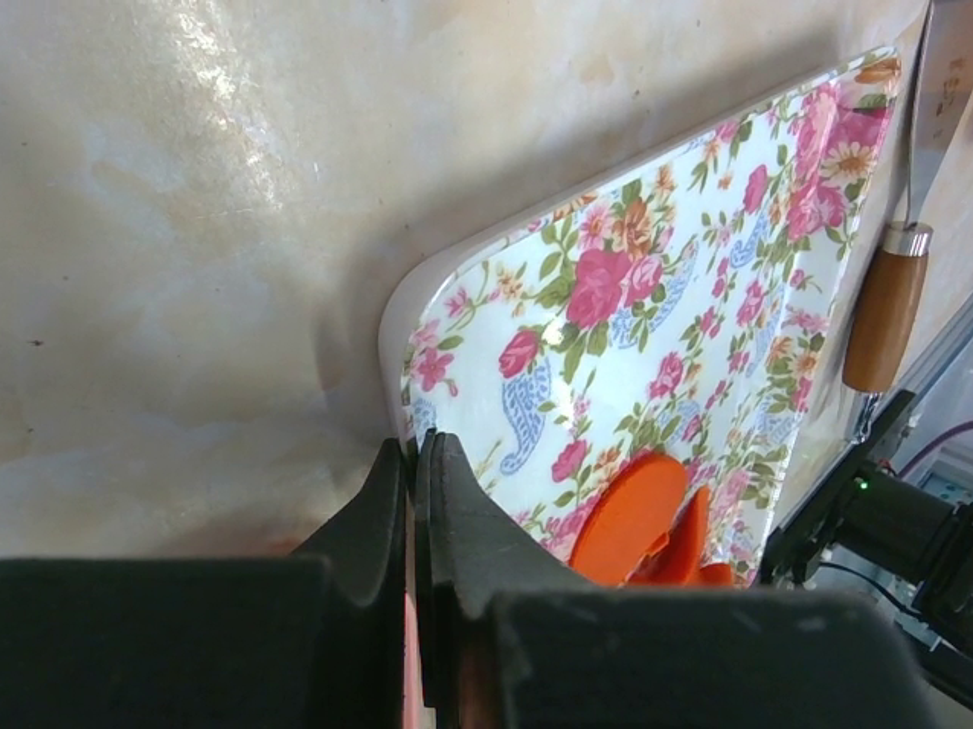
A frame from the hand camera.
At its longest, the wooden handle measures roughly 76 mm.
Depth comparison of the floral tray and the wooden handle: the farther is the wooden handle.
